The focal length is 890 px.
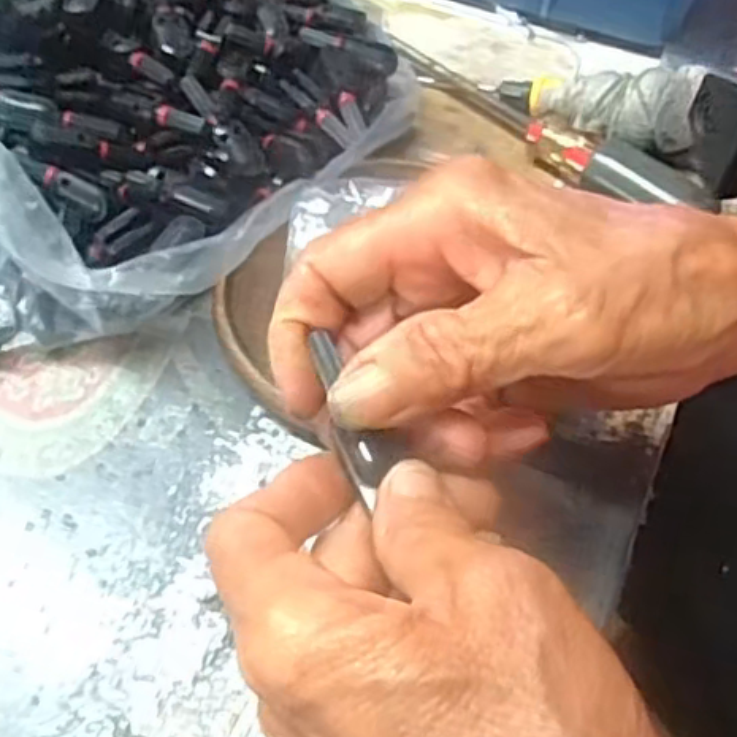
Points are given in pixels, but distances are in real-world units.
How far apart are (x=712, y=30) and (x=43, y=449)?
1.038 feet

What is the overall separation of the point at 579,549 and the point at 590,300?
101mm

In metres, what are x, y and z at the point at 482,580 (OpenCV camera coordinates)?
(0.021, 0.039, 0.161)

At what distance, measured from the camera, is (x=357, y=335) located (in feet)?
0.769

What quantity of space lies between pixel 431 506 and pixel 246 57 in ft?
0.721

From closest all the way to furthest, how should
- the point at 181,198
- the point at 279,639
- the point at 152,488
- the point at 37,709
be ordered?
the point at 279,639 < the point at 37,709 < the point at 152,488 < the point at 181,198

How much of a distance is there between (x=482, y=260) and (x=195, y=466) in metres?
0.130

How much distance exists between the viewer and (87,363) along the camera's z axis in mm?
313

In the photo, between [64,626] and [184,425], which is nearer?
[64,626]

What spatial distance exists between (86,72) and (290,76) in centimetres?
7.6

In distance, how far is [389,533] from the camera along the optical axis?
0.193 metres

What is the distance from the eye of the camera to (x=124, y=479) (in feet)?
0.952

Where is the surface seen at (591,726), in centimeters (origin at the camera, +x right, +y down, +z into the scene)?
(3.7, 5.9, 14.4)

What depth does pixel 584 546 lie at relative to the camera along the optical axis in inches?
10.31

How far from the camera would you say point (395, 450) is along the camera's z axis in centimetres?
22.1

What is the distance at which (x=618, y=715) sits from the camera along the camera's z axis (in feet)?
0.485

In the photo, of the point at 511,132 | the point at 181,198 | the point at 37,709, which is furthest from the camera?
the point at 511,132

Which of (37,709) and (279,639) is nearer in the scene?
(279,639)

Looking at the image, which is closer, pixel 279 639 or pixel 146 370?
pixel 279 639

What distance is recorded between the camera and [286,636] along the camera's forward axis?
0.156 metres

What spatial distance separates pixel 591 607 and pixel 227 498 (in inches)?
4.62

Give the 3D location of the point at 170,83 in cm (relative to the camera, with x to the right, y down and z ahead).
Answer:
(-7.4, -10.5, 33.5)

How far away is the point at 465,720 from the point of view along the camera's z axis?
0.147 meters
